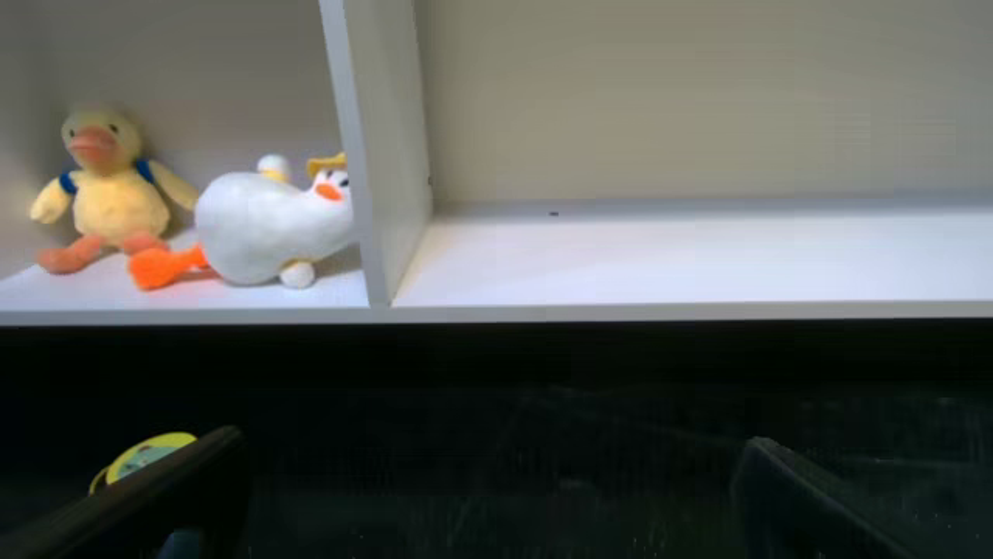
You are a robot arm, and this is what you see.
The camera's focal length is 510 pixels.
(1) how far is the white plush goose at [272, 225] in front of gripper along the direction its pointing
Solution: 22.4 cm.
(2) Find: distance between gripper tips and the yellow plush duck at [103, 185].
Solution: Close to 44.1 cm.
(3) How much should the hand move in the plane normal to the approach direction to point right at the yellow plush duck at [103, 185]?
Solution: In gripper coordinates, pointing the fingers straight at the yellow plush duck at [103, 185] calls for a shift of 31.3 cm to the left and 4.6 cm down.
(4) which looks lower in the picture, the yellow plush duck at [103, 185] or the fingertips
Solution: In the picture, the fingertips appear lower than the yellow plush duck at [103, 185].
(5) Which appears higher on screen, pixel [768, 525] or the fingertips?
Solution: The fingertips are higher in the 2D image.
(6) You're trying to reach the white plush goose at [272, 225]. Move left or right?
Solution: Left, no doubt.
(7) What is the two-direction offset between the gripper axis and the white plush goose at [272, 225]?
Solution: The gripper should go 14.4 cm to the left and 4.6 cm down.
